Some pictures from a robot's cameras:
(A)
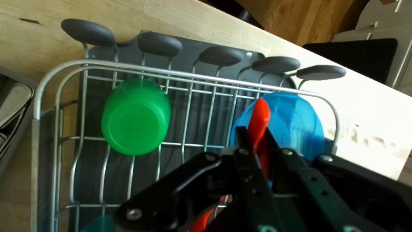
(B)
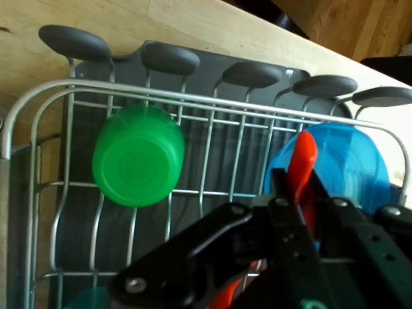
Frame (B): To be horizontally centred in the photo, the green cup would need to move right.
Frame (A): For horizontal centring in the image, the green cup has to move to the right.
